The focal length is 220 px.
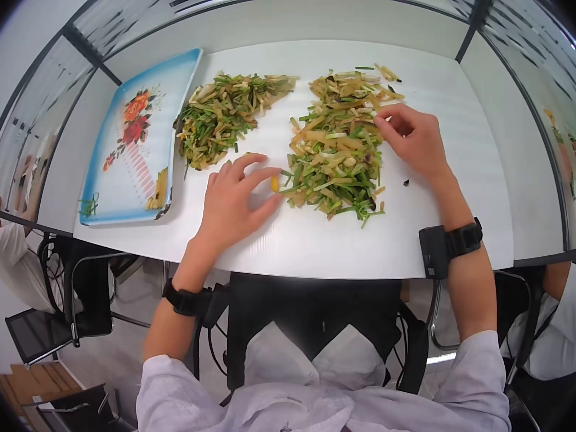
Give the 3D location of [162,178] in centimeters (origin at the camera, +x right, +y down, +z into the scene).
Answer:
(-22.7, -6.7, 34.9)

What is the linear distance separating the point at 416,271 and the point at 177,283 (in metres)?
0.334

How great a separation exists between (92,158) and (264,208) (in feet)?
1.706

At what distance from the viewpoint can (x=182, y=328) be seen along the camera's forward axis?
0.255 metres

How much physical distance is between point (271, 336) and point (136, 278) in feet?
3.993

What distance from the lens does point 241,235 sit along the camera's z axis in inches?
11.05

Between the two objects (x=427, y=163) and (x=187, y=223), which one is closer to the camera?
(x=427, y=163)

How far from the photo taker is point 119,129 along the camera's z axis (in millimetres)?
417

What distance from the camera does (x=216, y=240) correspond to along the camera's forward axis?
0.270m

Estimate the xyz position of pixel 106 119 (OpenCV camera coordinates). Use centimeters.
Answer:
(-51.1, -26.9, 42.0)

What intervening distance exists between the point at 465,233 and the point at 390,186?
0.428 ft

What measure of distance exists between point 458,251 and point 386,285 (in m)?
0.258

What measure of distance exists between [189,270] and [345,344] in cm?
34.2

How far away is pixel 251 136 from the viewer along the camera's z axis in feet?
1.135

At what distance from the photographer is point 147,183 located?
35.6cm

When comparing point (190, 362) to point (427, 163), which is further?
point (190, 362)

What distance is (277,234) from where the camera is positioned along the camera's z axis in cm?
30.5

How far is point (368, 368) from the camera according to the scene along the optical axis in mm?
370

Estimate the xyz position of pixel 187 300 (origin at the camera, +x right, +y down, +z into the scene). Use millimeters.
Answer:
(-136, 116, 262)

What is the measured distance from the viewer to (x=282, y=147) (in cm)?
32.8
